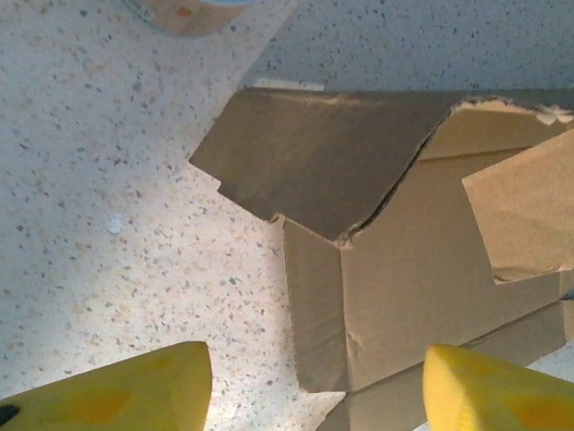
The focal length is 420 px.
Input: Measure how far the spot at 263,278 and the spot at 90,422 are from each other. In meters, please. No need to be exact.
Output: 0.20 m
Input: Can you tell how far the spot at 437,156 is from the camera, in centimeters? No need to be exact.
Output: 31 cm
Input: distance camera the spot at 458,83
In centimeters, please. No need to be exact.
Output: 32 cm
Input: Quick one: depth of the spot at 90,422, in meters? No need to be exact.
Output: 0.07 m
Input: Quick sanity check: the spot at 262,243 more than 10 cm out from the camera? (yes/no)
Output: yes
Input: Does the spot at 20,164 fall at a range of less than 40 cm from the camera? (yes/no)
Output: yes
